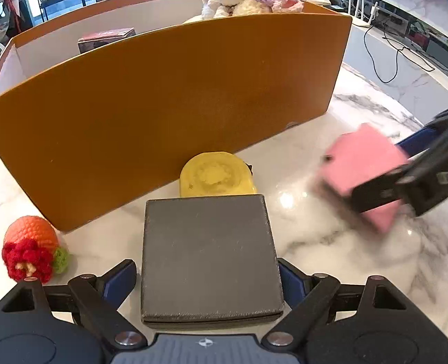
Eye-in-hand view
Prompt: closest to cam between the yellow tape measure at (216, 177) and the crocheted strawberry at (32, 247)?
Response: crocheted strawberry

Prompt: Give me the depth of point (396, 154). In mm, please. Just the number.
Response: 182

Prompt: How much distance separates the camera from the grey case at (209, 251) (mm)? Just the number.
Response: 120

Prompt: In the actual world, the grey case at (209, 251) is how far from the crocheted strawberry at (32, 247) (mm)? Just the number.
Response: 101

